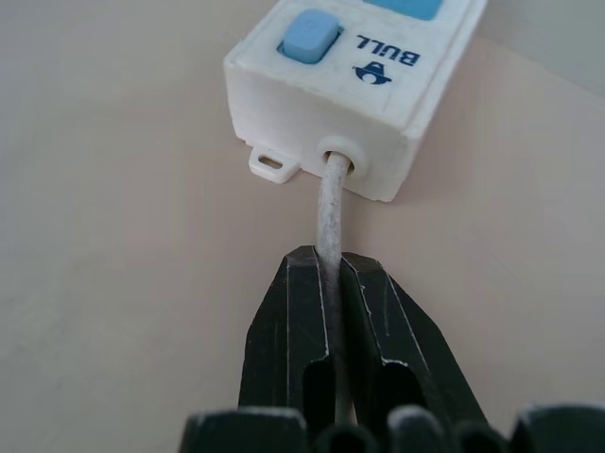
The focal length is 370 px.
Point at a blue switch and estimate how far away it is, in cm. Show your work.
Location: (308, 35)
Edges: (291, 23), (328, 48)
Apparent span = sqrt((328 - 291)^2 + (48 - 23)^2) = 45 px
Real span ≈ 1.4 cm
Distance = focal length * real span / apparent span = 370 * 1.4 / 45 = 11.5 cm
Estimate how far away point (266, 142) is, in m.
0.131
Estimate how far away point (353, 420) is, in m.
0.074
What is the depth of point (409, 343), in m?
0.063
